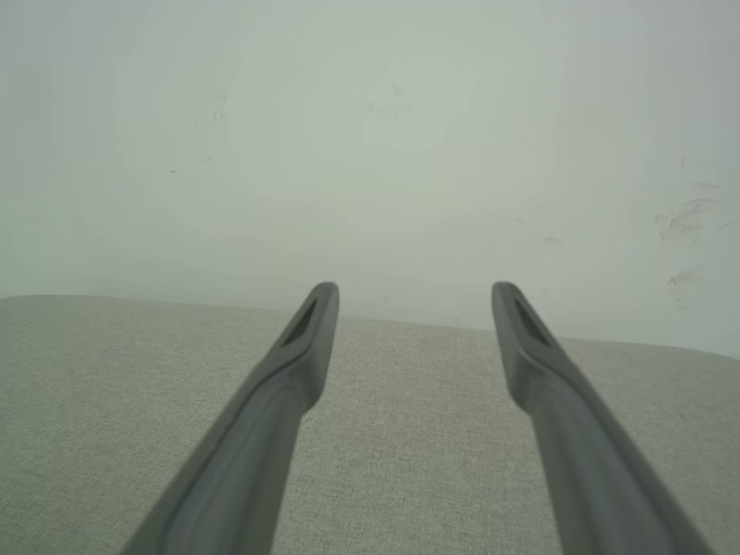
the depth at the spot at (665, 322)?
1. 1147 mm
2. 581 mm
2

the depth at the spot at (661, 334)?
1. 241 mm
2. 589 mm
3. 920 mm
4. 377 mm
2

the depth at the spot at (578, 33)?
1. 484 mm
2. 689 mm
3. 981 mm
1

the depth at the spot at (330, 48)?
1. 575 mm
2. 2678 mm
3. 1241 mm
1

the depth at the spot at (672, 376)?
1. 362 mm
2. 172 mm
1

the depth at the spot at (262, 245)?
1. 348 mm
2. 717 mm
2

